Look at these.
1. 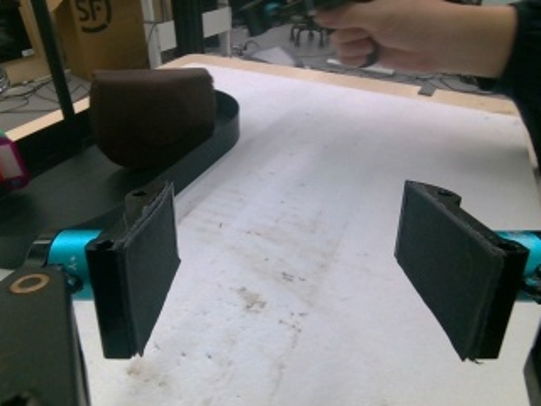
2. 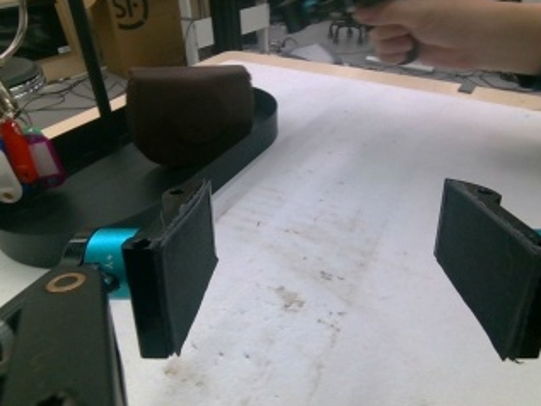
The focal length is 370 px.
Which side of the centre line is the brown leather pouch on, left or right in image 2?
left
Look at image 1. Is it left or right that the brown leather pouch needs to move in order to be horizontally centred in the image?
right
